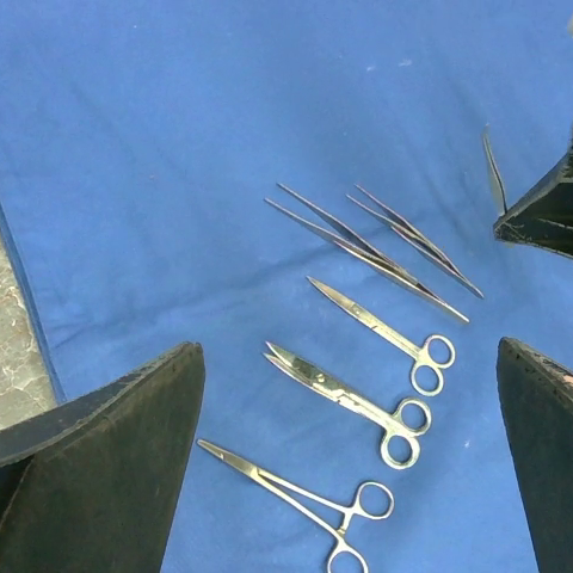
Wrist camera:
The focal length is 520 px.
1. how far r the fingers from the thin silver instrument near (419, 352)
approx. 26.7 cm
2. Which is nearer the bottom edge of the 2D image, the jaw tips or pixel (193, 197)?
the jaw tips
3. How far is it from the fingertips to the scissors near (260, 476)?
approx. 22.3 cm
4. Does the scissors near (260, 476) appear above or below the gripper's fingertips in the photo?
below
